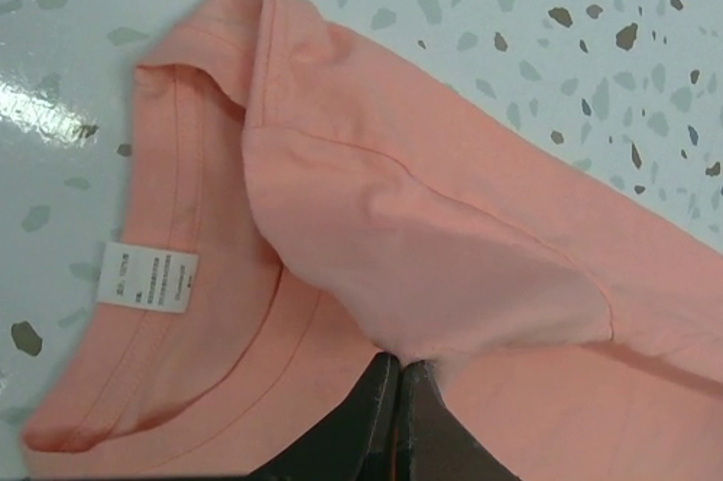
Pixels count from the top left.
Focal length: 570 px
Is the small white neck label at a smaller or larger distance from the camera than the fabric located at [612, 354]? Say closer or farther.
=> closer
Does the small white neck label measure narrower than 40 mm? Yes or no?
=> Yes.
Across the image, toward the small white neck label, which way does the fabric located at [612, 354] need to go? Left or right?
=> left
